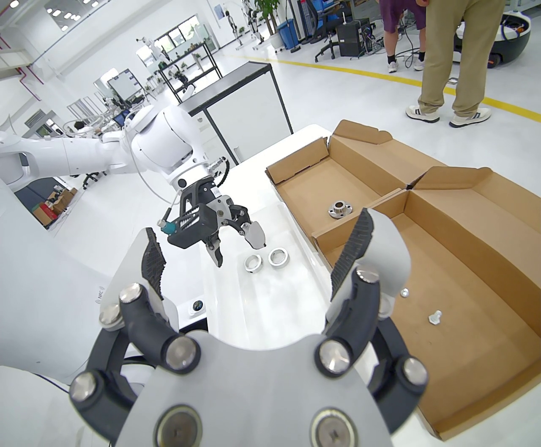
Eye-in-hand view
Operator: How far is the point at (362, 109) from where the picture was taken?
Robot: 1.97 m
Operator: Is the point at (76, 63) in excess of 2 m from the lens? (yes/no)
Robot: yes
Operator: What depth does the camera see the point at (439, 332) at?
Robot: 0.29 m
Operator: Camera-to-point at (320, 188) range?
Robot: 0.58 m
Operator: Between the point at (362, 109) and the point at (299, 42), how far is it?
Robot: 3.65 m
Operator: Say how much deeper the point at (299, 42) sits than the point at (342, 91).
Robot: 1.97 m
